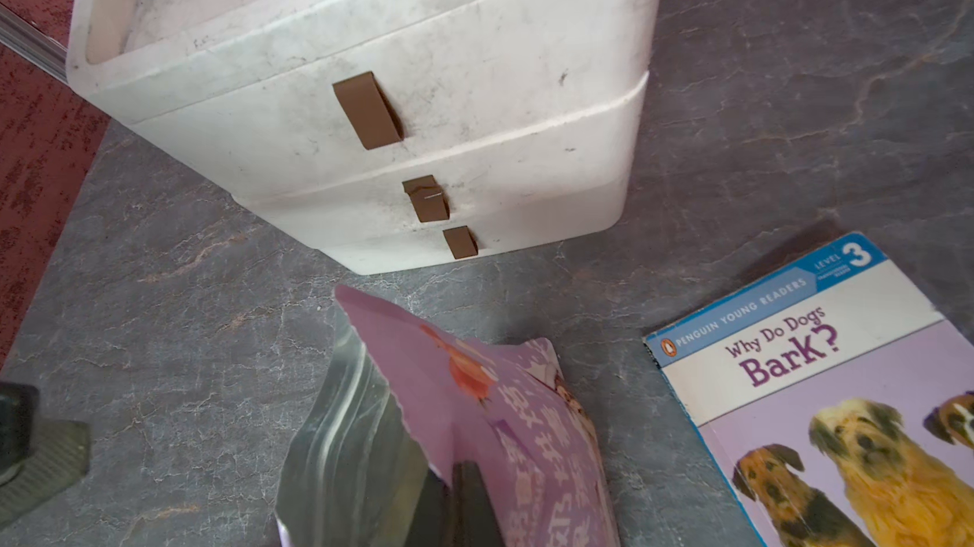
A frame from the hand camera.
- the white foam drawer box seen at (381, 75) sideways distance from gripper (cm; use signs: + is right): -3.2
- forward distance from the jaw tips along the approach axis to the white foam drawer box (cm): 12.9
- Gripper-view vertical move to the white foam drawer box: up
